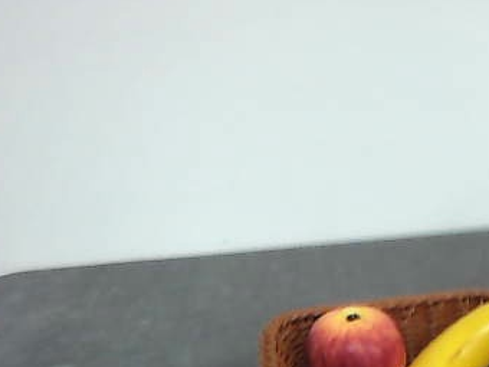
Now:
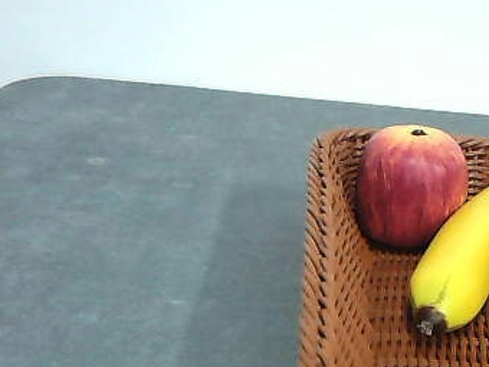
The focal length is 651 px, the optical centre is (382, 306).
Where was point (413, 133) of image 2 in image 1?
[348, 318]
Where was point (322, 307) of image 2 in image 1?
out of view
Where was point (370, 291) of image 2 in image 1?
out of view
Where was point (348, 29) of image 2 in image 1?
[278, 186]
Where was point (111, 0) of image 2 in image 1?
[53, 200]
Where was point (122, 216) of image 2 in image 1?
out of view
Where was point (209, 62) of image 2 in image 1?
[154, 236]
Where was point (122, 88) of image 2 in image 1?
[75, 276]
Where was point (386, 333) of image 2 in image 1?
out of view
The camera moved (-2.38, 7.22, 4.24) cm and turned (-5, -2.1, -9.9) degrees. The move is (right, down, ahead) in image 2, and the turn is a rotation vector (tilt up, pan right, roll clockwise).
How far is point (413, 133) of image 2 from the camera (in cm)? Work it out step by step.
Same point in image 1: (348, 318)
Lens distortion: small
Corrected for the turn = (348, 318) rotated by (5, 2.1, 9.9) degrees = (375, 257)
Shift in y = 257 - 133 = 124 px
Pixels from centre = 257 - 306 = -49 px
Depth = (focal length * move down - pixels from centre * move ahead) / shift = (651 * 7.22 - (-49) * 4.24) / 124 = (4700.22 - (-207.76)) / 124 = 4907.98 / 124 = 39.6 cm
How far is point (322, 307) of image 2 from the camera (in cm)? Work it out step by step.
Same point in image 1: out of view, so can't triangulate
Depth: about 26.3 cm
